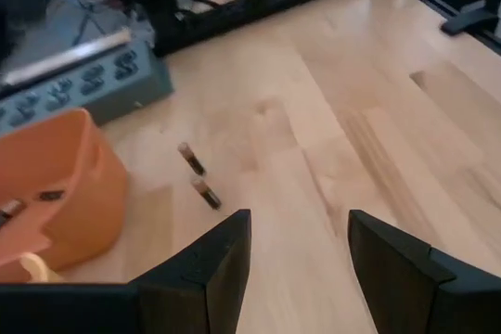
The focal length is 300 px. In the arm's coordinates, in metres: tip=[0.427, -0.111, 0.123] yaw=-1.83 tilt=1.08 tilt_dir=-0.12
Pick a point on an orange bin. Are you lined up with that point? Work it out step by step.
Orange bin: at (56, 156)
Spot straight below the gripper: (339, 316)
Gap right in the picture: about -0.285 m
Gap up in the picture: about 0.171 m
Picture right, in the arm's axes = (cos(yaw), sin(yaw)) = (cos(-1.83), sin(-1.83)) = (-0.256, -0.967)
Picture up, in the arm's axes = (-sin(yaw), cos(yaw)) = (0.967, -0.256)
Move = gap right * picture right + gap up * picture up = -0.285 * (-0.256, -0.967) + 0.171 * (0.967, -0.256) = (0.238, 0.232) m
Target = tip + move = (0.427, -0.111) + (0.238, 0.232) = (0.665, 0.121) m
Length of the move = sqrt(0.238^2 + 0.232^2) = 0.332 m
Lined up (within 0.02 m)? 0.332 >= 0.02, so no
